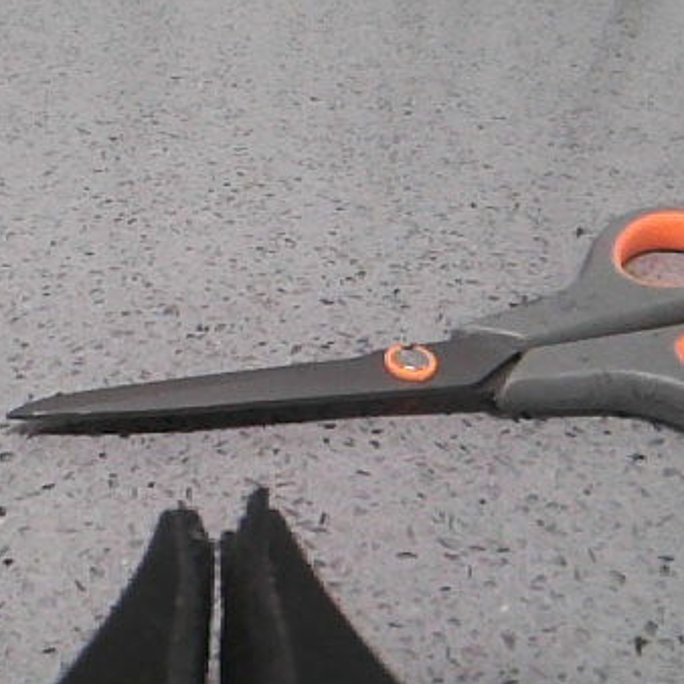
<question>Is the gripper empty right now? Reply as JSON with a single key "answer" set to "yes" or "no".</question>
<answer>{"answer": "yes"}</answer>
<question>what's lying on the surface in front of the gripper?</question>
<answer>a pair of scissors</answer>
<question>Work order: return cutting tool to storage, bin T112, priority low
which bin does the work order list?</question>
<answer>T112</answer>
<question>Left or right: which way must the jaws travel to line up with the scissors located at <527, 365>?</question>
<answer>right</answer>
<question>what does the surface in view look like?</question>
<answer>grey speckled surface</answer>
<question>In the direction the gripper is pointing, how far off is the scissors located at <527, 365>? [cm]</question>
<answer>9.2</answer>
